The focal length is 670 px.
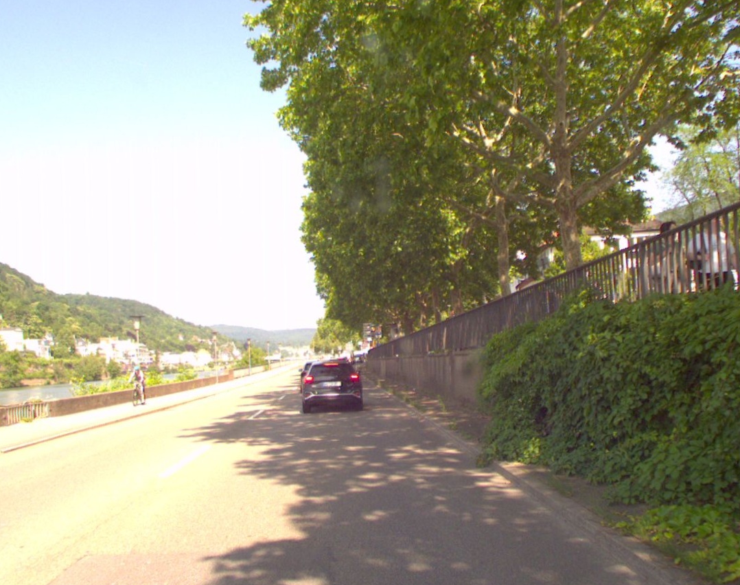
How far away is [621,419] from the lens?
7011 mm

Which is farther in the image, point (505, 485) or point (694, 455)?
point (505, 485)

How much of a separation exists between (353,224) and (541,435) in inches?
1005

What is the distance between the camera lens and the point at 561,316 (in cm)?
935

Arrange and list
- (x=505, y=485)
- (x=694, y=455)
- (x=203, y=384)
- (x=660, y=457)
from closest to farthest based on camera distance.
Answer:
(x=694, y=455) → (x=660, y=457) → (x=505, y=485) → (x=203, y=384)

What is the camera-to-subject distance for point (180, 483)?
8346mm

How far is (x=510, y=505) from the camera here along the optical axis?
6.64 metres

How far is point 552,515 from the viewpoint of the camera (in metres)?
6.26

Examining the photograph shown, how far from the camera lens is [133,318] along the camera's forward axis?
32.6 metres

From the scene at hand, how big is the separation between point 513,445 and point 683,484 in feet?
10.5

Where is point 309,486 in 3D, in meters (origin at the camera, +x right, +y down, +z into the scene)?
(-0.74, 2.36, 7.95)

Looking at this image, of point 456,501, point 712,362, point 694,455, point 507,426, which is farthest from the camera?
point 507,426

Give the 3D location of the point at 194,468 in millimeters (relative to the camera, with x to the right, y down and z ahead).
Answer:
(-2589, 2557, 9464)

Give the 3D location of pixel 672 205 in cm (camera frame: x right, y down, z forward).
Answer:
(2873, -791, 6637)

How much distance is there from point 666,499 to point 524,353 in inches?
145

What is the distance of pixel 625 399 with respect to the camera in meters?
6.85

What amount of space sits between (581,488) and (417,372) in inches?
857

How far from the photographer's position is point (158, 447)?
12.6 m

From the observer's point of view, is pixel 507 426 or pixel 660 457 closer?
pixel 660 457

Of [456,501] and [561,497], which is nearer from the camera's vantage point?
[561,497]

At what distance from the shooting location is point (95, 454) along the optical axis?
12.2 m

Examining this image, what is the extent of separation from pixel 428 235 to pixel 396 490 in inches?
938

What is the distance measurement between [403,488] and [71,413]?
20.0 metres
